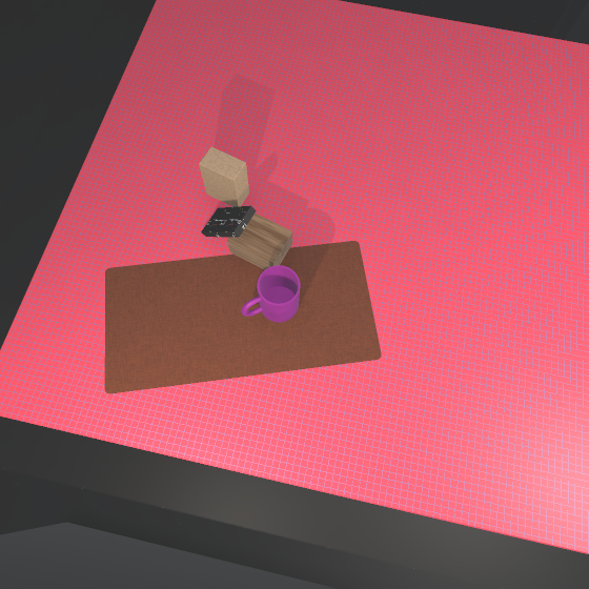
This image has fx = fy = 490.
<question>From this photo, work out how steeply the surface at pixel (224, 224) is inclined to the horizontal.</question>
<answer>Roughly 42°</answer>
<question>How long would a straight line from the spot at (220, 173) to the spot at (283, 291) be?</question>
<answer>Roughly 24.3 centimeters</answer>
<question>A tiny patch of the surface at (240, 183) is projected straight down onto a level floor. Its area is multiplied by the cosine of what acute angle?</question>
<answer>Roughly 90°</answer>
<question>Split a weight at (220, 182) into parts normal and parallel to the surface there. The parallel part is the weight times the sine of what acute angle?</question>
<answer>Roughly 90°</answer>
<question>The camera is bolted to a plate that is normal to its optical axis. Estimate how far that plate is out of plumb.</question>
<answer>Roughly 69°</answer>
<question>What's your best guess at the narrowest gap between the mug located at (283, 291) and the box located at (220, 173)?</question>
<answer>Roughly 17.8 centimeters</answer>
